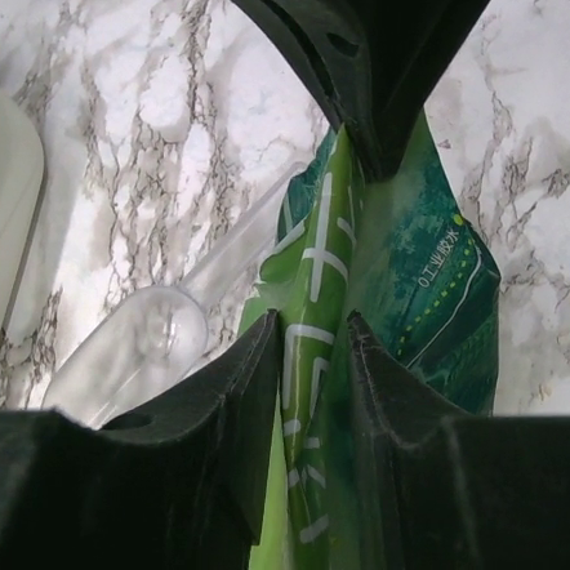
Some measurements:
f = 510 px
If I'm looking through this camera, how far away is the translucent white scoop? Answer in a sentence. It's roughly 35.1 centimetres from the lens.
Figure out whether the translucent white scoop lies left or right of the hand. Answer in a sentence. For the translucent white scoop, it's left.
